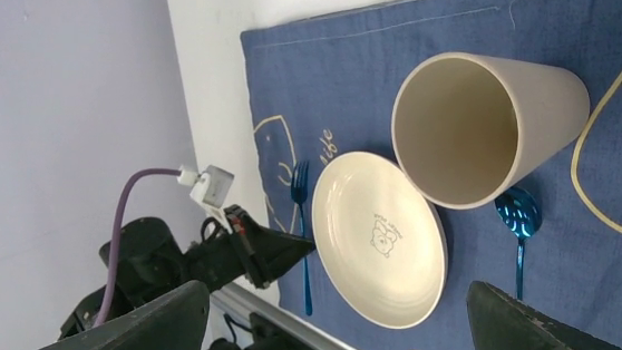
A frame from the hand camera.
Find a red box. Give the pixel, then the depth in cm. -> I'd need a view that shows the red box, and this one doesn't.
